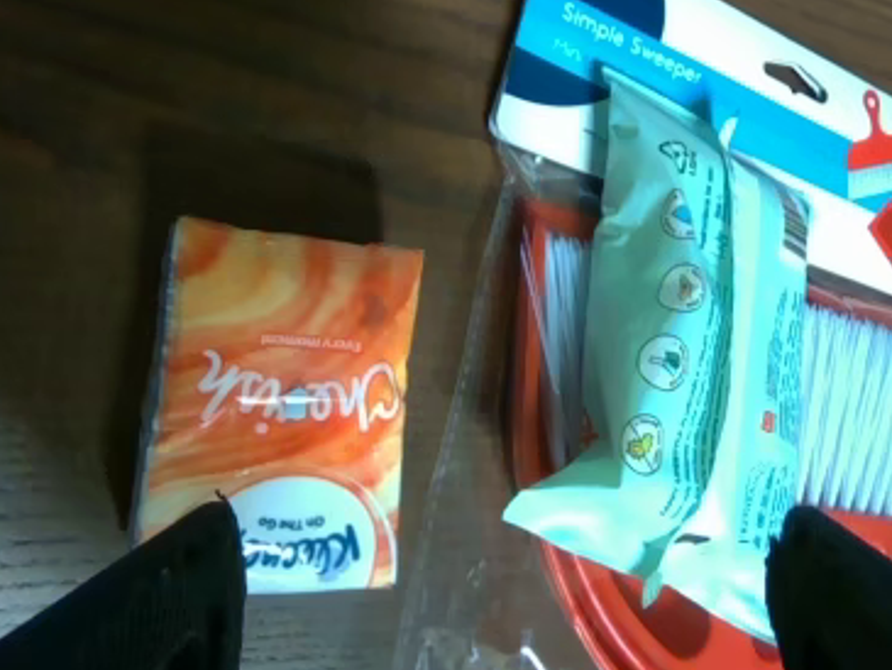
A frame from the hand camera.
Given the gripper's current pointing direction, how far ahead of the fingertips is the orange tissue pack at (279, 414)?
About 0.058 metres
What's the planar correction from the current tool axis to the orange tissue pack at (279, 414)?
Left 0.045 metres, down 0.024 metres
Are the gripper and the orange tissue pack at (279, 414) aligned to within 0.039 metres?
No
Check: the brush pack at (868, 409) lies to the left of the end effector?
No
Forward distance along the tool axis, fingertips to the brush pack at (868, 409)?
About 0.138 metres
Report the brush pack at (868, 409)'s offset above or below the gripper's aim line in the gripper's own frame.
Down 0.081 metres
